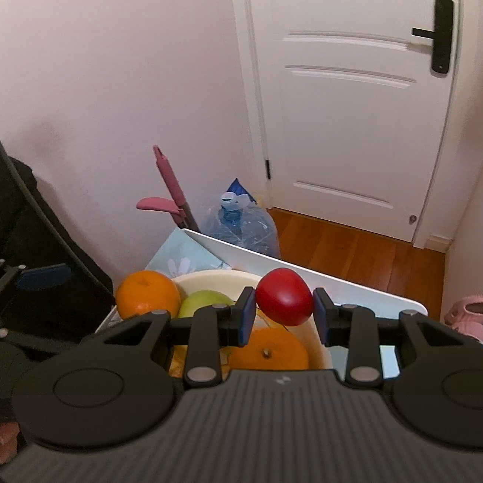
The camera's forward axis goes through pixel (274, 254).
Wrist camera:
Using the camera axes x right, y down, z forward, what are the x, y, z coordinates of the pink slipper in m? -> (0.437, 0.201, 0.514)
